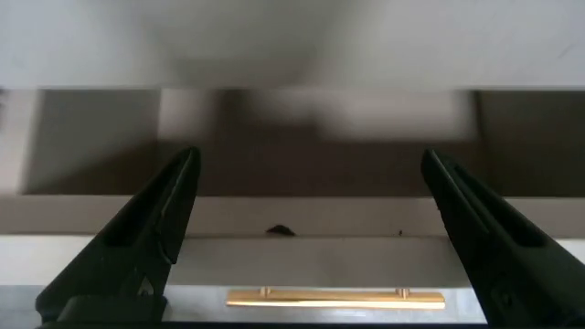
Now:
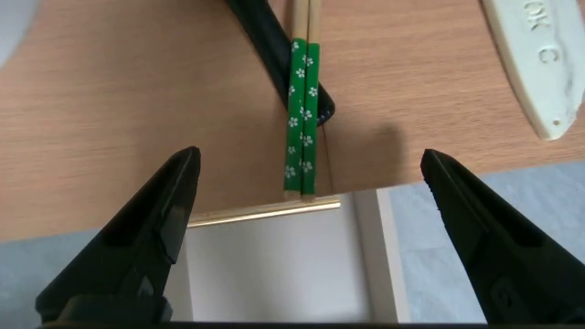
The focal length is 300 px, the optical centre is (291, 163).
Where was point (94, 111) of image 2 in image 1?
out of view
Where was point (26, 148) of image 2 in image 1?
out of view
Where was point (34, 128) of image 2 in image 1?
out of view
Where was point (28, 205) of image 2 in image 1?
out of view
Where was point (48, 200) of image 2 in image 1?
out of view
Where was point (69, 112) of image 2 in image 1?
out of view
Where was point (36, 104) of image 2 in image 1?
out of view
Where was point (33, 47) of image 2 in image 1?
out of view
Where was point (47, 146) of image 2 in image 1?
out of view
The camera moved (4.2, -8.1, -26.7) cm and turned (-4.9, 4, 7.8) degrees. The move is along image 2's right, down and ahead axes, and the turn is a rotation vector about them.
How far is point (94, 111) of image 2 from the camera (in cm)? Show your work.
Match in image 1: out of view, so can't triangulate
Depth by eye ≈ 16.2 cm
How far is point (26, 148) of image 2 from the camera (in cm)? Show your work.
Match in image 1: out of view, so can't triangulate
Depth by eye ≈ 15.8 cm
